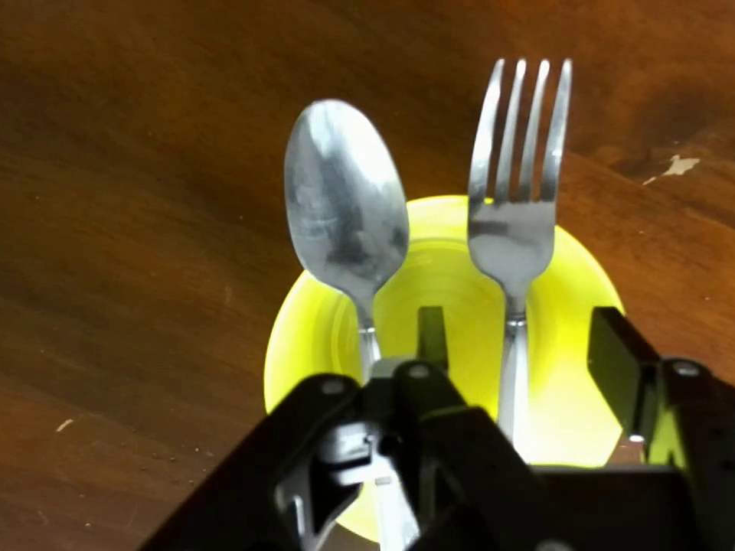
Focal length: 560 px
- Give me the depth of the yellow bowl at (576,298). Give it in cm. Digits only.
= 20.4
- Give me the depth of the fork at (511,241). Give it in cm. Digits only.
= 16.8
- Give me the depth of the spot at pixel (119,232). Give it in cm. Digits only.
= 21.6
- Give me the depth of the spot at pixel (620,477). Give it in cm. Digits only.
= 9.0
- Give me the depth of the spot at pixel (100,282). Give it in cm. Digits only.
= 21.9
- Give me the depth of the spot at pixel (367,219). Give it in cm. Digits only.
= 15.2
